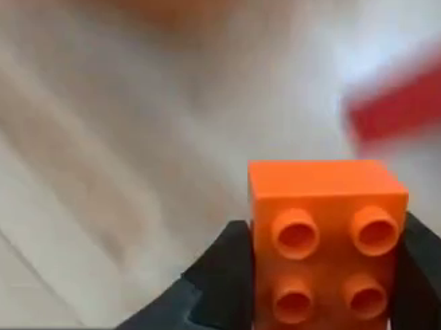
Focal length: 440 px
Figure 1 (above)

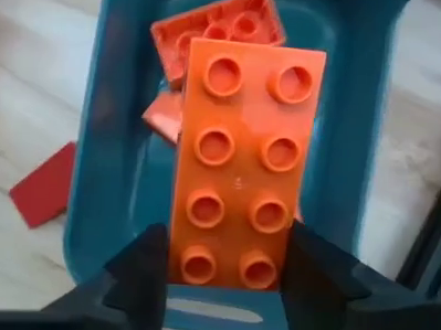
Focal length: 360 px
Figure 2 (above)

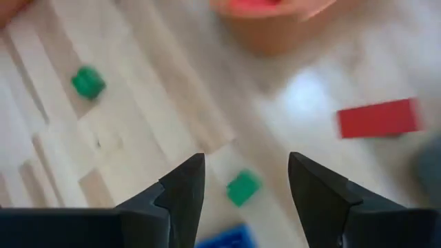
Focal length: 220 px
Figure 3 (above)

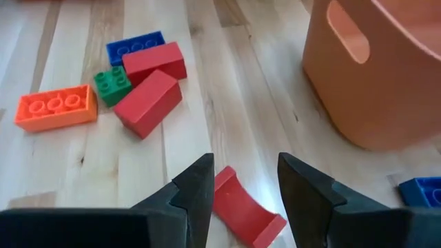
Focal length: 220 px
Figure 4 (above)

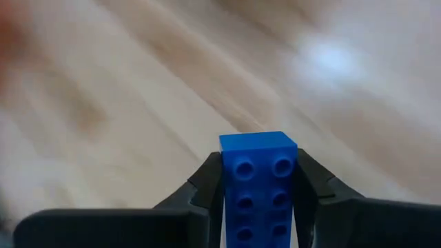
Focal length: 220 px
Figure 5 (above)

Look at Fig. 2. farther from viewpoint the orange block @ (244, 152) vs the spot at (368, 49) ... the spot at (368, 49)
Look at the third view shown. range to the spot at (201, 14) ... 272 millimetres
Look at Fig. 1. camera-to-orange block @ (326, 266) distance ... 86 millimetres
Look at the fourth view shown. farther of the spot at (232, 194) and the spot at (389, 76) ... the spot at (232, 194)
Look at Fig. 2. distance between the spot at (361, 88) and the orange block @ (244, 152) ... 152 millimetres
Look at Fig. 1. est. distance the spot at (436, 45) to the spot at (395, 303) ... 176 millimetres
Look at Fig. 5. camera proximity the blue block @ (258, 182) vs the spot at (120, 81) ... the blue block @ (258, 182)
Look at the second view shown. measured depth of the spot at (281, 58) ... 86 millimetres
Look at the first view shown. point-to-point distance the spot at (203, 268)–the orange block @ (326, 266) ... 26 millimetres
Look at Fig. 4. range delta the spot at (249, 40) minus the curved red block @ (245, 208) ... 112 millimetres
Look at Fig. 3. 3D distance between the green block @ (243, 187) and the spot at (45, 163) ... 287 millimetres
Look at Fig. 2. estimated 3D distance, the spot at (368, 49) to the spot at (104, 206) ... 172 millimetres
